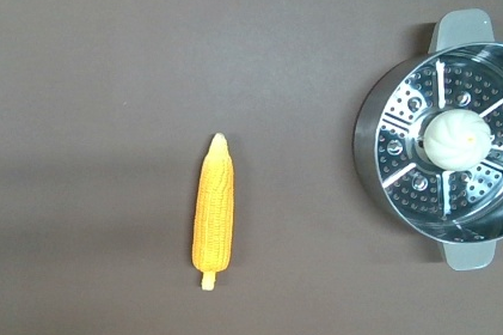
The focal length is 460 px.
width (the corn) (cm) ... 4.6
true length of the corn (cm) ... 21.2
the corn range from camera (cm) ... 59.6
